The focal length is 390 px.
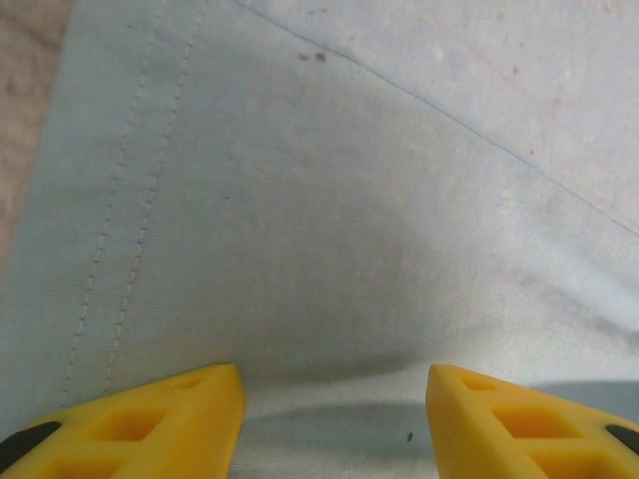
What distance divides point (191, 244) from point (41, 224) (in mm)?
29

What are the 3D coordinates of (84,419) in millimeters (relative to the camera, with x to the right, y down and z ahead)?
(-41, 31, 66)

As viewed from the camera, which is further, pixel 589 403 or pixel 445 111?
pixel 589 403

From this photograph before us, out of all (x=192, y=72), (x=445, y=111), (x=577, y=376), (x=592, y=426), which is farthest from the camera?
(x=577, y=376)

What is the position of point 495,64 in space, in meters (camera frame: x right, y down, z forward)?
(0.050, -0.051, 0.113)

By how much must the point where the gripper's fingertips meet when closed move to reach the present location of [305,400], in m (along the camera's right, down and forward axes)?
(-0.006, 0.005, 0.006)

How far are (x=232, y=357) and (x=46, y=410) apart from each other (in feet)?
0.12

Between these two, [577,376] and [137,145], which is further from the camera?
[577,376]

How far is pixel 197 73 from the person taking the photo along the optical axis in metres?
0.09

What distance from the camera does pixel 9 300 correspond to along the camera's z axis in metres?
0.08

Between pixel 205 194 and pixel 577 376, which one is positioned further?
pixel 577 376

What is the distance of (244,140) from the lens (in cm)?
9.0

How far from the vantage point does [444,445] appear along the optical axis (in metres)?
0.08

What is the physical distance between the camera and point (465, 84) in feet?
0.36

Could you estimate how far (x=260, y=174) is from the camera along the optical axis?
0.09m

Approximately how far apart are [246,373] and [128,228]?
4.2 centimetres

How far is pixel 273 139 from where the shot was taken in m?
0.09

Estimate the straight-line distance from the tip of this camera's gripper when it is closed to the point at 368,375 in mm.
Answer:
16

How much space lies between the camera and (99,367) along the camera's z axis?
0.268 feet

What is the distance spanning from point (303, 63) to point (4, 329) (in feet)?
0.28

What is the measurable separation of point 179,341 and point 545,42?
135 mm

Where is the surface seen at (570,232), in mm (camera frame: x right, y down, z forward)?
(81, -3, 128)

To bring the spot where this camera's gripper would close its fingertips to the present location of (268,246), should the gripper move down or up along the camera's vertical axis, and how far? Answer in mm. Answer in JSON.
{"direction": "up", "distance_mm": 33}

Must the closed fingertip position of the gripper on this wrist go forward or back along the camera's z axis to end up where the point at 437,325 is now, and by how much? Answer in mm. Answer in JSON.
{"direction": "forward", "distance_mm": 19}

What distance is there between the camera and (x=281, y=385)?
0.10 metres

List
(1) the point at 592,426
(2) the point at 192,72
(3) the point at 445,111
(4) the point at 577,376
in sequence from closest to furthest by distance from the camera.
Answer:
(1) the point at 592,426 < (2) the point at 192,72 < (3) the point at 445,111 < (4) the point at 577,376

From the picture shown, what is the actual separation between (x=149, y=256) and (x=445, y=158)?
0.08m
